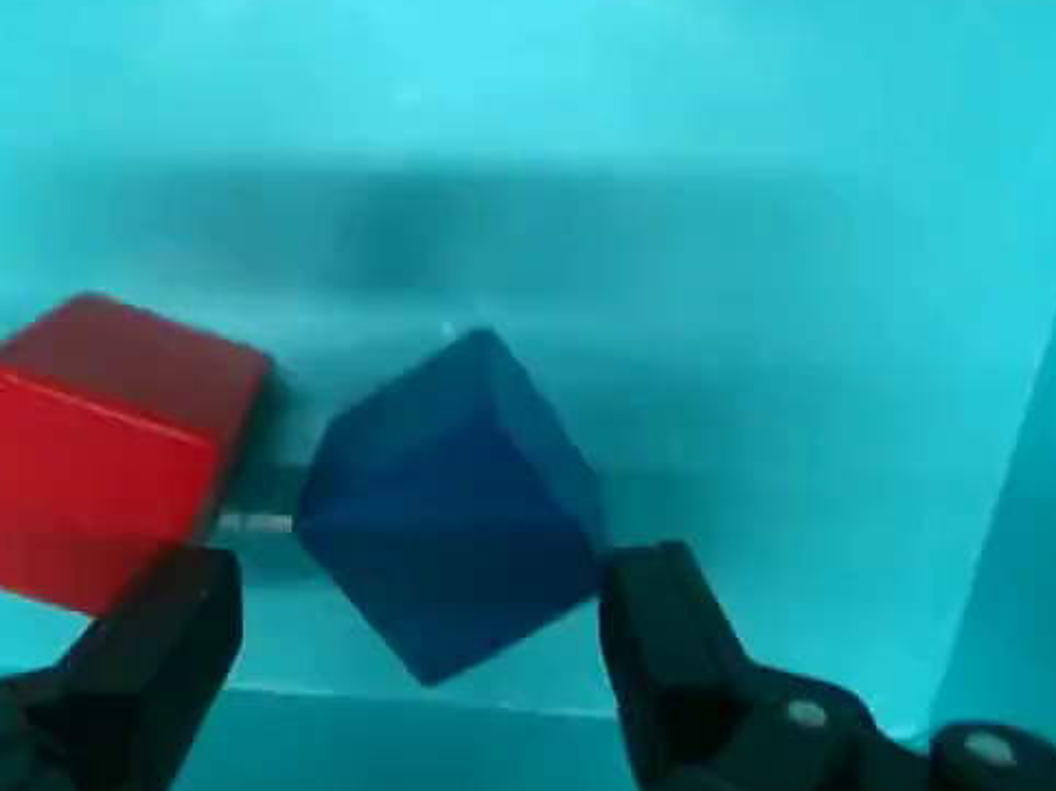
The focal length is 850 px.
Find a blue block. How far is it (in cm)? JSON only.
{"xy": [452, 511], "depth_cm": 16.7}
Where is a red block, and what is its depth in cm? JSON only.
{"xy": [101, 419], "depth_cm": 16.0}
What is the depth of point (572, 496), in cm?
18.0
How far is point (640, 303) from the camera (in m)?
0.21
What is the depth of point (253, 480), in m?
0.22
